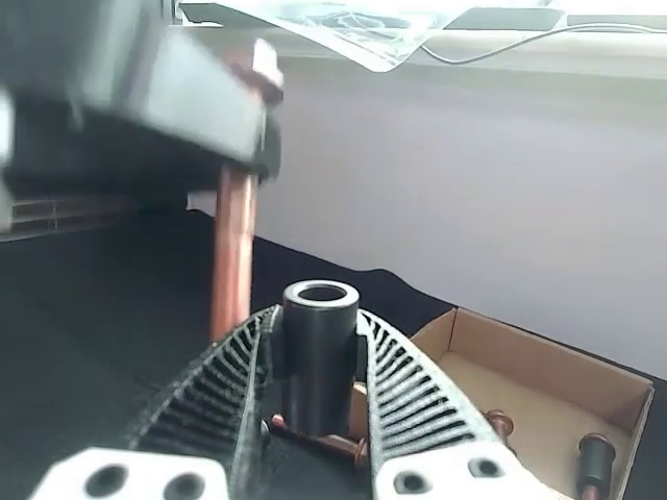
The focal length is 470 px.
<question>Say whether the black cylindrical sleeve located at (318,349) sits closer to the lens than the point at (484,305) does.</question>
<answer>yep</answer>
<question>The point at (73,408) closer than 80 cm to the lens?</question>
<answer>yep</answer>
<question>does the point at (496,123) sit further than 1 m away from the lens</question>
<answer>nope</answer>
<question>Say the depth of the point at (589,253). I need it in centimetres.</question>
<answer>42.5 cm</answer>
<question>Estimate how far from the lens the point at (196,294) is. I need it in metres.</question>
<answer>0.493 m</answer>
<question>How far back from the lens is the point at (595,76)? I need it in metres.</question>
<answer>0.394 m</answer>
